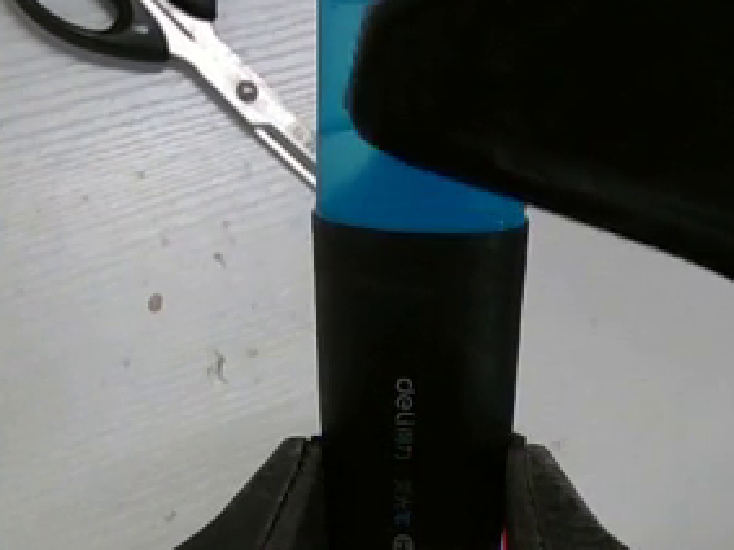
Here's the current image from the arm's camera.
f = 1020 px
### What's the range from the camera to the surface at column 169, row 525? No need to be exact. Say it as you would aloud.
twelve inches

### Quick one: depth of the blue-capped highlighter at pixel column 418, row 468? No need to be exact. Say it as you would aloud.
five inches

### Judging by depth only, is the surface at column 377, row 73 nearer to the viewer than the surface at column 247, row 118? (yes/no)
yes

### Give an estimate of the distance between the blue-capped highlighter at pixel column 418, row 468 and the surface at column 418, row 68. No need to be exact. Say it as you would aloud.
three inches

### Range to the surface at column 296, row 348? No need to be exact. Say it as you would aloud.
thirteen inches

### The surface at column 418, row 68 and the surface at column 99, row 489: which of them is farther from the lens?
the surface at column 99, row 489

